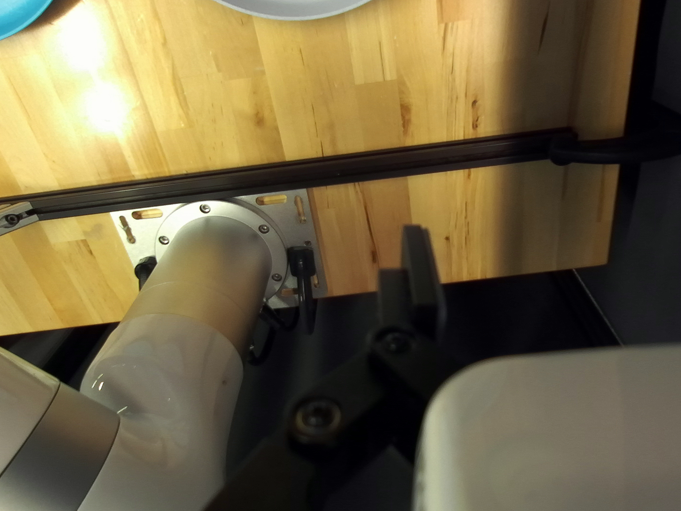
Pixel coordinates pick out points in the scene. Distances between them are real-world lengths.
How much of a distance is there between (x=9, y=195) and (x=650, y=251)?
659mm

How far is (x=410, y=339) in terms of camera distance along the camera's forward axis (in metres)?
0.103

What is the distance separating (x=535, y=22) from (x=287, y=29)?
19.3 centimetres

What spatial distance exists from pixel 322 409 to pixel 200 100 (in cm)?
38.6

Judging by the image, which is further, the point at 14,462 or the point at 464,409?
the point at 14,462

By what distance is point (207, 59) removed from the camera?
1.340ft

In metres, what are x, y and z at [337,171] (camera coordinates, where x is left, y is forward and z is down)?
(0.002, 0.443, -0.074)

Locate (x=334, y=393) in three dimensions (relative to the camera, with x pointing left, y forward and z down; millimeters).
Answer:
(1, 98, 27)

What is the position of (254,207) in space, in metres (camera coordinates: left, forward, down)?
(0.080, 0.470, -0.044)

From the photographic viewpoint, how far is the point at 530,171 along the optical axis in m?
0.447

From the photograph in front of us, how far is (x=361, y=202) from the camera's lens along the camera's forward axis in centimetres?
46.8

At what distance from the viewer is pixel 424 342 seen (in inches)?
3.98

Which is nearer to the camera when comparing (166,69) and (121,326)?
(121,326)

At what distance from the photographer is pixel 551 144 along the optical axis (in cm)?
41.3

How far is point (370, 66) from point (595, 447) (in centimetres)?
38.5

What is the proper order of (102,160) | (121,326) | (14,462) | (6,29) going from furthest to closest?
(102,160)
(6,29)
(121,326)
(14,462)

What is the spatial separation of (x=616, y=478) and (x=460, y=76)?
1.289 feet

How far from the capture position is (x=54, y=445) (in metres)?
0.234

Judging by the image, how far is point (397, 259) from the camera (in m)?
0.499

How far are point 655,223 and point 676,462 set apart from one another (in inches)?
21.97

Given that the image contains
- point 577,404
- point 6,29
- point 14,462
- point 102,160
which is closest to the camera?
point 577,404

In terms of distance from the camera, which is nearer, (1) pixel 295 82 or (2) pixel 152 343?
(2) pixel 152 343

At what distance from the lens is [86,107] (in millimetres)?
434
